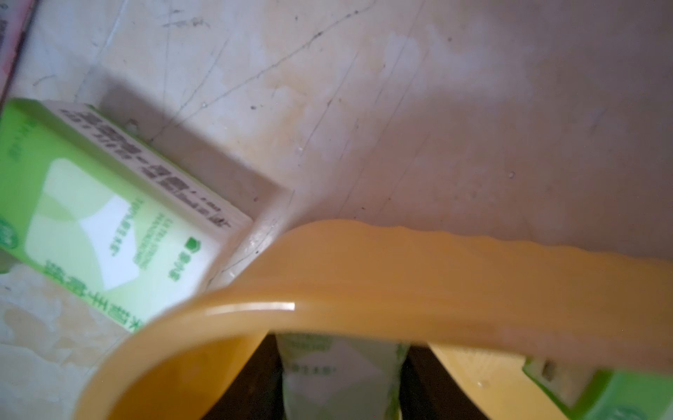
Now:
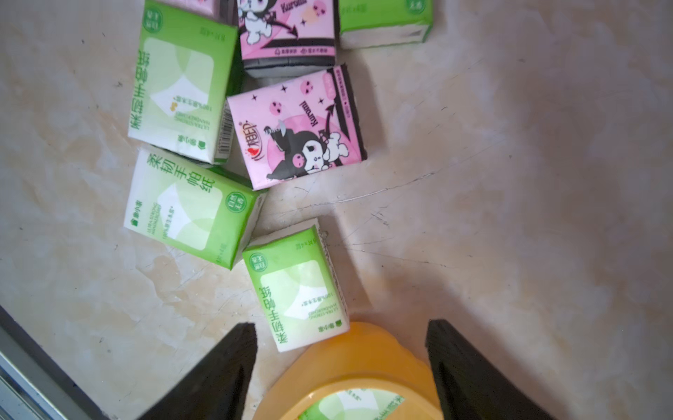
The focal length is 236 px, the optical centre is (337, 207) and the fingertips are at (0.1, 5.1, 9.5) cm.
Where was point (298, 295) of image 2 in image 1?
[93, 241]
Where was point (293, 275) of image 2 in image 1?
[57, 213]
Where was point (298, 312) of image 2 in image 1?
[120, 270]
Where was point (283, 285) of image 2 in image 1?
[61, 241]
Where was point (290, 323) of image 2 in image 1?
[126, 296]
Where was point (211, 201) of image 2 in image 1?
out of view
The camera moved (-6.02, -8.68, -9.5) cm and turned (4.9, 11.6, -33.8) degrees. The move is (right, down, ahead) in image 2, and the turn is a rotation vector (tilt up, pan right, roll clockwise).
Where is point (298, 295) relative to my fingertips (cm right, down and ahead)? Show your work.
In image 1: (93, 241)
Lens distortion: small
Without the rotation = (93, 241) rotated by (-4.9, -11.6, 33.8) degrees = (-3, 76)
Disparity in x = -3 − 298 = -301 px
Pixels from centre = -3 − 337 = -340 px
Depth = (focal length × move right − pixels from centre × move ahead) ÷ disparity = (236 × (-6.02) − (-340) × (-9.5)) ÷ (-301) = (-1420.72 − 3230) ÷ (-301) = -4650.72 ÷ (-301) = 15.5 cm
Right of the camera ≈ -2.5 cm
Down from the camera ≈ 5.3 cm
Offset = (right, down, depth) − fingertips = (-2.5, 5.3, 15.5) − (0.1, 5.1, 9.5) = (-2.6, 0.2, 6.0) cm
Between the fingers? no
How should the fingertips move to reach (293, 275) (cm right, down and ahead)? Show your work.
In image 1: (57, 213)
Lens distortion: small
Without the rotation = (57, 213) rotated by (-4.9, -11.6, 33.8) degrees = (-24, 18)
Disparity in x = -24 − 293 = -317 px
Pixels from centre = -24 − 337 = -361 px
Depth = (focal length × move right − pixels from centre × move ahead) ÷ disparity = (236 × (-6.02) − (-361) × (-9.5)) ÷ (-317) = (-1420.72 − 3429.5) ÷ (-317) = -4850.22 ÷ (-317) = 15.3 cm
Right of the camera ≈ -2.8 cm
Down from the camera ≈ 4.1 cm
Offset = (right, down, depth) − fingertips = (-2.8, 4.1, 15.3) − (0.1, 5.1, 9.5) = (-2.9, -1.0, 5.8) cm
Between the fingers? no
